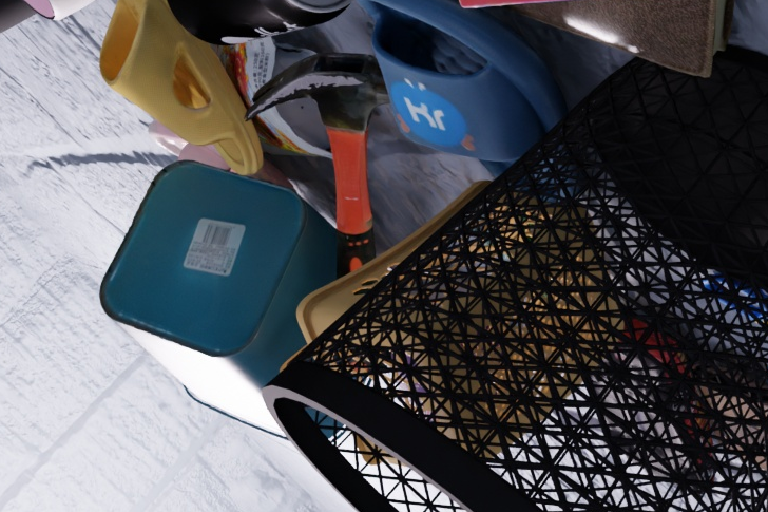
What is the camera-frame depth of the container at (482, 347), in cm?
63.7
